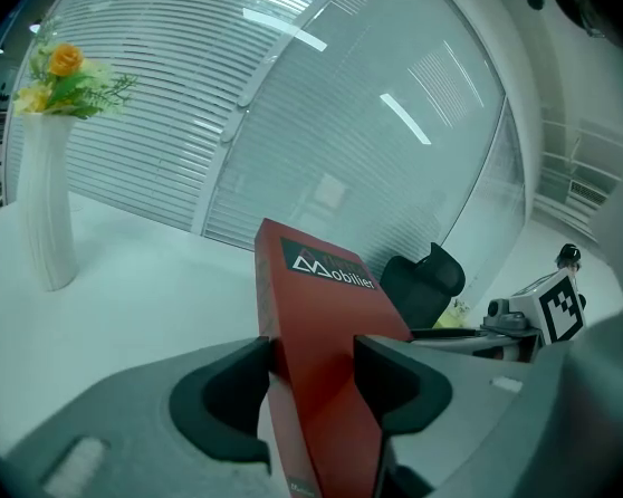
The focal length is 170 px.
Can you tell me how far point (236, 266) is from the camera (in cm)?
39.5

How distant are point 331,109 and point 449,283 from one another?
833 millimetres

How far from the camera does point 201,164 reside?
0.365 metres

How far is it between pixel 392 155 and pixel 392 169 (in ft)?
0.151

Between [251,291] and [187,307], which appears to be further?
[251,291]

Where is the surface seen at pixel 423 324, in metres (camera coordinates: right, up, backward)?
(0.569, -0.374, -0.715)

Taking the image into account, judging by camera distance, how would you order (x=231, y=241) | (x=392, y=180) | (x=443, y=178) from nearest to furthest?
(x=231, y=241) → (x=392, y=180) → (x=443, y=178)

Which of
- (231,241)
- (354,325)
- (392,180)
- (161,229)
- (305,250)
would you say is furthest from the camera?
(392,180)

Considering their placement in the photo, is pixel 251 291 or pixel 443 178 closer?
pixel 251 291

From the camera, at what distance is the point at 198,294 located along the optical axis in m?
0.267

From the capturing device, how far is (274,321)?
0.312 ft

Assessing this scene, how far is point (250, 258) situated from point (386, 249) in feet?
1.808

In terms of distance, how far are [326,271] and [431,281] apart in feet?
2.440

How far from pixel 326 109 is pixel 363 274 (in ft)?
1.542

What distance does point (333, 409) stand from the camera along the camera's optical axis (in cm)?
6.5

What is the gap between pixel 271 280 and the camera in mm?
109

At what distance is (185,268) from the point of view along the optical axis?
300mm

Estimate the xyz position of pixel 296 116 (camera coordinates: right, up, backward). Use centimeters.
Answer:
(-3.8, 35.1, -38.4)

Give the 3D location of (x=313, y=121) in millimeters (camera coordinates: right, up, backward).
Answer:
(6, 349, -401)

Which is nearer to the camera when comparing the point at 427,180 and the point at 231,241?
the point at 231,241

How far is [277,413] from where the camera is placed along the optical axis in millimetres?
71

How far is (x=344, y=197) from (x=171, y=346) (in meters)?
0.560

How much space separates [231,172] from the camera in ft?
1.319
